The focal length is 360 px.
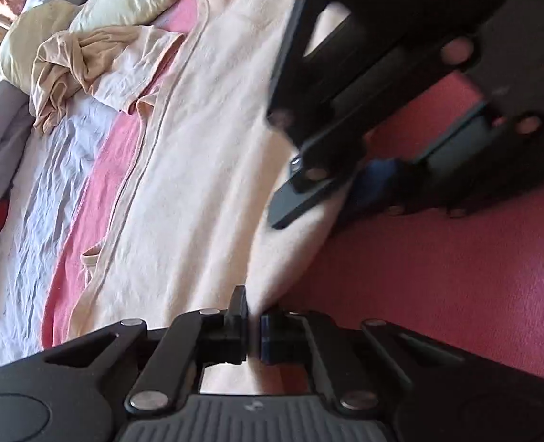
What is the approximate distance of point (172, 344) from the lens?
3.18 inches

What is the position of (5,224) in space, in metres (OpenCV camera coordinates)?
(-0.600, 0.011, 0.638)

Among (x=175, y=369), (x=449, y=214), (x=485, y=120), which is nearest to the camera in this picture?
(x=175, y=369)

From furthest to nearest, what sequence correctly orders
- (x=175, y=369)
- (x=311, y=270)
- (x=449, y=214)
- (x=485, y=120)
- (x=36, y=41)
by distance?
(x=36, y=41) → (x=311, y=270) → (x=449, y=214) → (x=485, y=120) → (x=175, y=369)

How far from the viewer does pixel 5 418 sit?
1.77 inches

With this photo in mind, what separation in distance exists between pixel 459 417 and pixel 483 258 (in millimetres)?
85

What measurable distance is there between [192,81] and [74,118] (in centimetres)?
35.5

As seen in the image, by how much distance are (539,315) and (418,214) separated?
67 millimetres

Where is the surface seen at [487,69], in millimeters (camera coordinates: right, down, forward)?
(55, -38, 72)

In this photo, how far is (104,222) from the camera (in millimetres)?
320

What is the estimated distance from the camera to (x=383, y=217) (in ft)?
0.494

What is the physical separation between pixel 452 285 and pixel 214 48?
0.256 metres

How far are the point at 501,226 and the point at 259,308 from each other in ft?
0.320

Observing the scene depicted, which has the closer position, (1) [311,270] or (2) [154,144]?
(1) [311,270]

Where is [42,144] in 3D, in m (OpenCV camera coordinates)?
(-0.468, -0.155, 0.606)

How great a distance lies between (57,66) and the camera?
1.647 ft

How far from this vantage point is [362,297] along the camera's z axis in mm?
146

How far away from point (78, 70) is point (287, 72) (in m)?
0.535

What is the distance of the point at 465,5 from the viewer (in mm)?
59

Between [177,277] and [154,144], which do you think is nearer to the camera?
[177,277]

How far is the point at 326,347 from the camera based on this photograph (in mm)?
80

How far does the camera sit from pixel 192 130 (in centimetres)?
25.6

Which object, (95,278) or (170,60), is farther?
(170,60)
